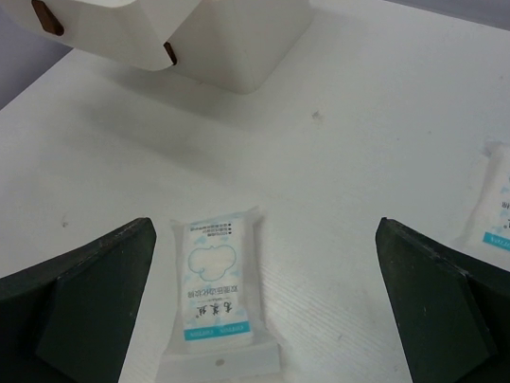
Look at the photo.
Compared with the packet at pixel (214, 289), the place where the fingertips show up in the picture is higher.
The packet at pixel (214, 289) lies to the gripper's left.
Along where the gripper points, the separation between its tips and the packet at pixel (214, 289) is 66 millimeters.
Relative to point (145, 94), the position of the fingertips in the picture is lower.
